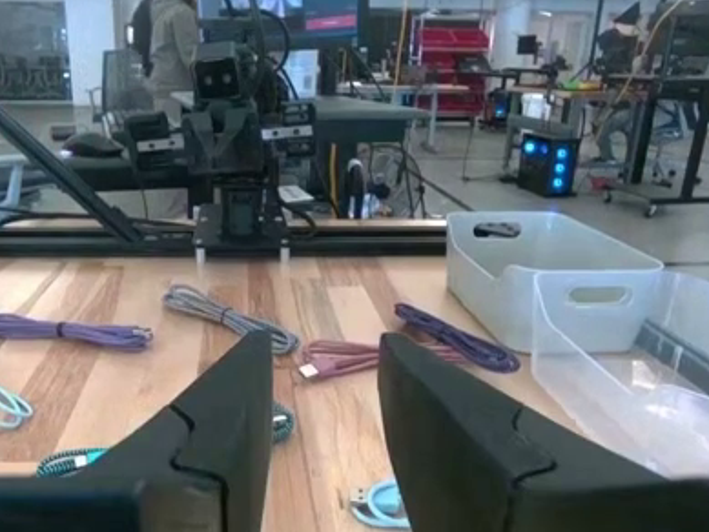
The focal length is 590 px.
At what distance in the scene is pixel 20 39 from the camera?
4.058m

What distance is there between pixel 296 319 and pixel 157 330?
13.5cm

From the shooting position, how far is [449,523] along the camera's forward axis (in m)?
0.079

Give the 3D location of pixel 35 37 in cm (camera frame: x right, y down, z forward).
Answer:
(-233.6, -168.0, 410.3)

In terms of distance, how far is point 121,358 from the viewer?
0.491 meters

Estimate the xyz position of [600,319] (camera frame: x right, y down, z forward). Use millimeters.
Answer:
(206, 46, 544)

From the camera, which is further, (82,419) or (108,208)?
(108,208)

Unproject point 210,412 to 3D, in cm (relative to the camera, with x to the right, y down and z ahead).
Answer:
(-1.8, 1.8, 7.2)

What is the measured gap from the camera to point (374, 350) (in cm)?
54.1

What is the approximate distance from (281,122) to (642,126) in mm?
4587

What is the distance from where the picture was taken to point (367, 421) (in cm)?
43.6

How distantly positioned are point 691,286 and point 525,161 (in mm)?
4353

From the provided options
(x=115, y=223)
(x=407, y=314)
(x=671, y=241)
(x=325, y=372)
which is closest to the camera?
(x=325, y=372)

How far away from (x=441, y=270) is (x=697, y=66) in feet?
14.666

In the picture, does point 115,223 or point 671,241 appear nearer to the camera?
point 115,223

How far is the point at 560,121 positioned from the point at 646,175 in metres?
0.800

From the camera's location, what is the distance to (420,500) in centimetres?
8.8

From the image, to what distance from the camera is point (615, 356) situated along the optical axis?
55.8 cm

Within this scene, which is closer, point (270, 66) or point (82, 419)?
point (82, 419)

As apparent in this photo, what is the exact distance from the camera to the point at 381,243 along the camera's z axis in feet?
2.663

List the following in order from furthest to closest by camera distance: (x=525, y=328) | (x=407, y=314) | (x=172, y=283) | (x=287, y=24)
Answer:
1. (x=287, y=24)
2. (x=172, y=283)
3. (x=407, y=314)
4. (x=525, y=328)

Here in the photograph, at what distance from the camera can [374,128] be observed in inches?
50.33

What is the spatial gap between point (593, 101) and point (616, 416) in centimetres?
485.0
